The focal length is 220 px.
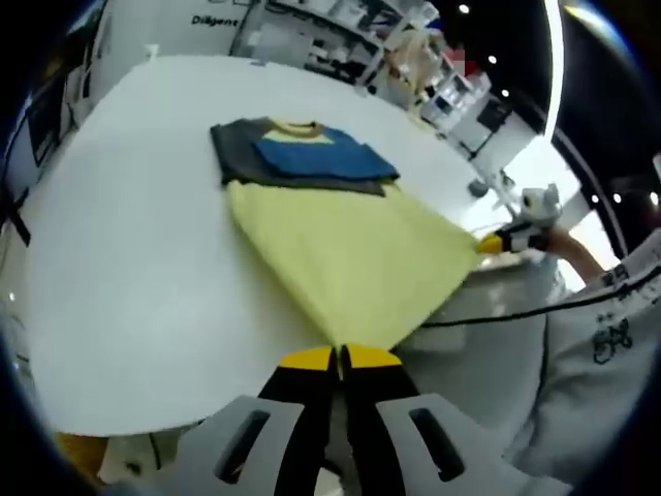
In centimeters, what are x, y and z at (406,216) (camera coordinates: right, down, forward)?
(13.1, -5.9, 38.8)

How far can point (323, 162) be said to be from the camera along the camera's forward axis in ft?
1.191

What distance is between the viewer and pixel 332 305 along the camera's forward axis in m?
0.205

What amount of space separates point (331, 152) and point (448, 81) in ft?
12.487

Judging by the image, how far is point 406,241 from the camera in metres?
0.338

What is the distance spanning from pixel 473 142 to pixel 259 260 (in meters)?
5.341

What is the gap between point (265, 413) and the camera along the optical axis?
5.5cm

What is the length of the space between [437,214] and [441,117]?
4.457m

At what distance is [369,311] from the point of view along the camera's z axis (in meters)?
0.219

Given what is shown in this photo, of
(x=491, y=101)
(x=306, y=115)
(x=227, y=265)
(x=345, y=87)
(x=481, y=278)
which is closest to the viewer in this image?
(x=227, y=265)

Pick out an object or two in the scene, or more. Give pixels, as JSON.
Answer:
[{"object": "white table", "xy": [134, 269]}]

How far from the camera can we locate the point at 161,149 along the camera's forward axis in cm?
22.3

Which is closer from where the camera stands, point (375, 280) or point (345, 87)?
point (375, 280)

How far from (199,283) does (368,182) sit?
1.097ft

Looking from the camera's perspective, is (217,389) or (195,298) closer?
(217,389)

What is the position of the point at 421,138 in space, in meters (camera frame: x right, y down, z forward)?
(0.485, -0.610, 1.052)

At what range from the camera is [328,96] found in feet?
2.331

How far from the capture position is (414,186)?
534 millimetres
